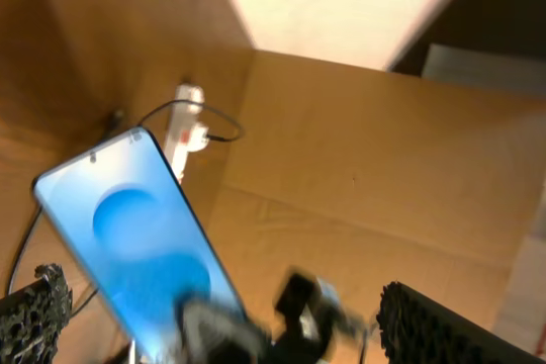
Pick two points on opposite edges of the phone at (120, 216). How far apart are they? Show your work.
Actual size ≈ 12.8 cm
Opposite edges: (86, 151), (175, 319)
Apparent size = √((175 − 86)² + (319 − 151)²) = 190 px
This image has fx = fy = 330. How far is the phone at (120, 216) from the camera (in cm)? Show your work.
Depth = focal length × actual size / apparent size = 330 × 12.8 / 190 = 22.2 cm
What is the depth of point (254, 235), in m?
1.00
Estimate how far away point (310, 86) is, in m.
0.92
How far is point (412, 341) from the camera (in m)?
0.08
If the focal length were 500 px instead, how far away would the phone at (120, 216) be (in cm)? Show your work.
Depth = focal length × actual size / apparent size = 500 × 12.8 / 190 = 33.7 cm
